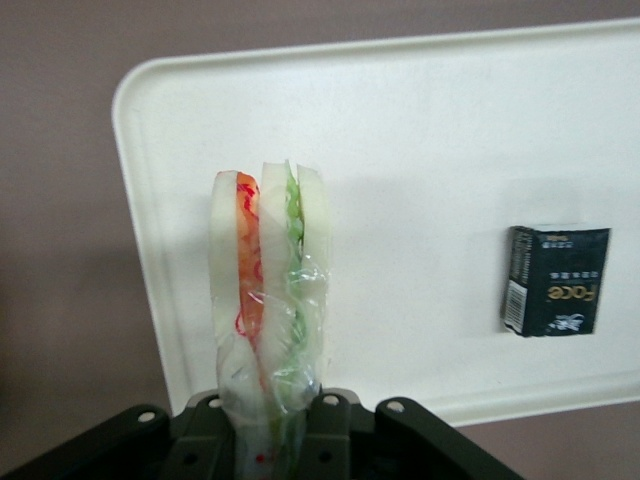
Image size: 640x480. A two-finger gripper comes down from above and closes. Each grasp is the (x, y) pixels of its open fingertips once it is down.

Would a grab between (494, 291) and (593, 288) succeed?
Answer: Yes

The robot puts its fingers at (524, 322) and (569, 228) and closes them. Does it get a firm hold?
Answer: No

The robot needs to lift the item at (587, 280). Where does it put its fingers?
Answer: [[499, 273], [598, 226]]

